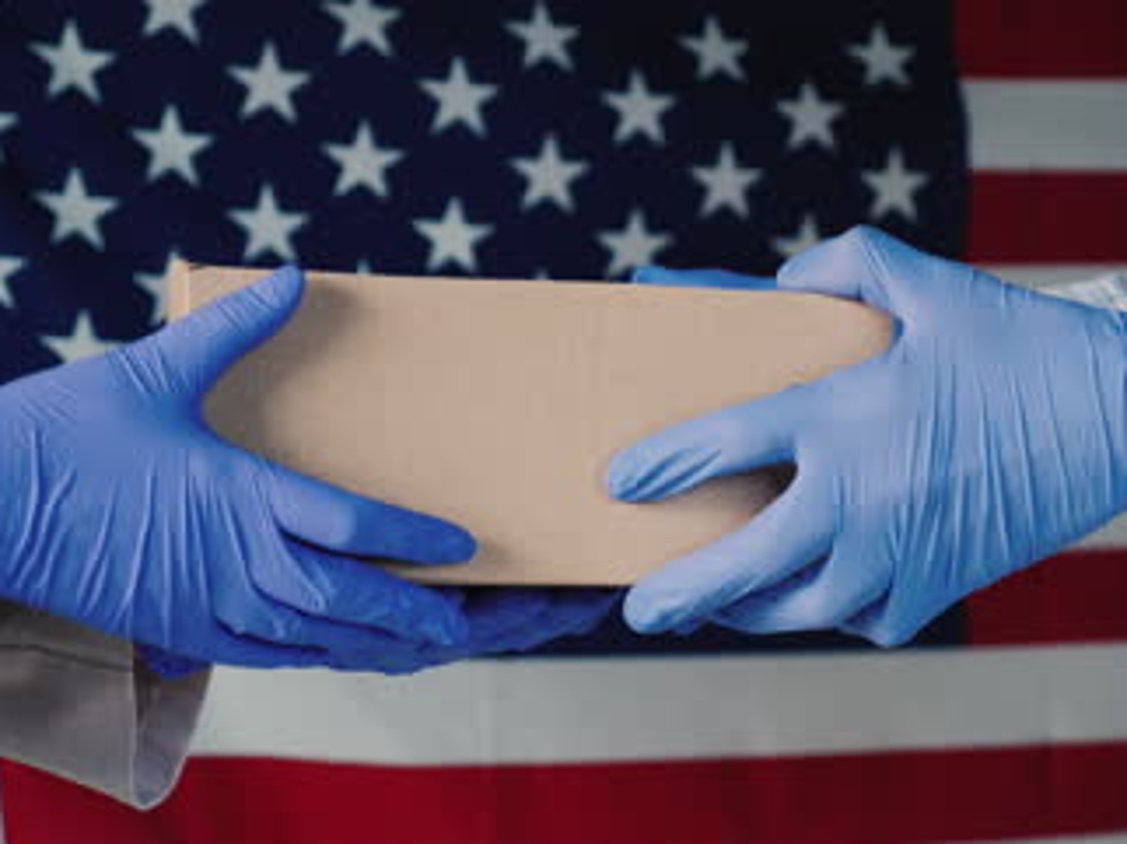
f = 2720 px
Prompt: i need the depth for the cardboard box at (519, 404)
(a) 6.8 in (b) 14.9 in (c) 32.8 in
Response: (c)

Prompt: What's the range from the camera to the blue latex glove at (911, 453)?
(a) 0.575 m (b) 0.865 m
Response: (b)

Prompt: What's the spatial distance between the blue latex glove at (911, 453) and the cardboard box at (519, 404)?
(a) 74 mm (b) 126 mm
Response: (b)

